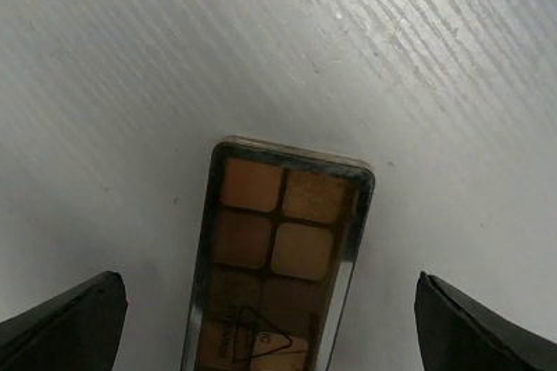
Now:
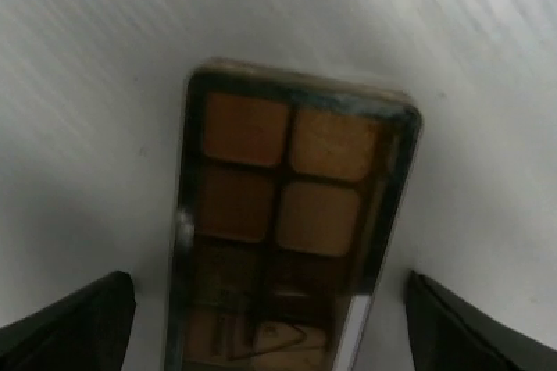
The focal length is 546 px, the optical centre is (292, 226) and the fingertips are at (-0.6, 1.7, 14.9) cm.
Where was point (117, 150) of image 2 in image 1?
[158, 198]
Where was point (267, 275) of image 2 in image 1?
[264, 294]
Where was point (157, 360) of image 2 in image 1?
[175, 363]
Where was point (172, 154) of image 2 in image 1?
[198, 202]
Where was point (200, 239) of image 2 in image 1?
[215, 266]
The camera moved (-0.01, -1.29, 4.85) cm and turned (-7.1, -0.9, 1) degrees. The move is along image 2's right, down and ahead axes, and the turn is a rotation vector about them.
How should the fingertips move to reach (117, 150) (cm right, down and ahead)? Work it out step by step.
In image 1: (158, 198)
Lens distortion: small
With the camera's turn undone = (158, 198) rotated by (7.1, 0.9, -1) degrees = (164, 132)
Shift in x = 164 - 117 = 47 px
Pixels from centre = 164 - 292 = -128 px
Depth = (focal length · move right - pixels from centre · move ahead) / shift = (546 · (-0.01) - (-128) · 4.85) / 47 = (-5.46 - (-620.8)) / 47 = 615.34 / 47 = 13.1 cm
Right of the camera = (x - centre x) · depth / focal length = (117 - 292) · 13.1 / 546 = -4.2 cm
Down from the camera = (y - centre y) · depth / focal length = (150 - 226) · 13.1 / 546 = -1.8 cm
From the fingertips = (right, down, depth) - fingertips = (-4.2, -1.8, 13.1) - (-0.6, 1.7, 14.9) = (-3.6, -3.5, -1.8) cm
Between the fingers? no
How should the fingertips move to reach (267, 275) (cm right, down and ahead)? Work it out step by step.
In image 1: (264, 294)
Lens distortion: small
With the camera's turn undone = (264, 294) rotated by (7.1, 0.9, -1) degrees = (273, 226)
Shift in y = 226 - 275 = -49 px
Pixels from centre = 226 - 226 = 0 px
Depth = (focal length · move down - pixels from centre · move ahead) / shift = (546 · (-1.29) - 0 · 4.85) / (-49) = (-704.34 - 0) / (-49) = -704.34 / (-49) = 14.4 cm
Right of the camera = (x - centre x) · depth / focal length = (267 - 292) · 14.4 / 546 = -0.7 cm
Down from the camera = (y - centre y) · depth / focal length = (275 - 226) · 14.4 / 546 = 1.3 cm
From the fingertips = (right, down, depth) - fingertips = (-0.7, 1.3, 14.4) - (-0.6, 1.7, 14.9) = (-0.1, -0.4, -0.5) cm
Between the fingers? yes
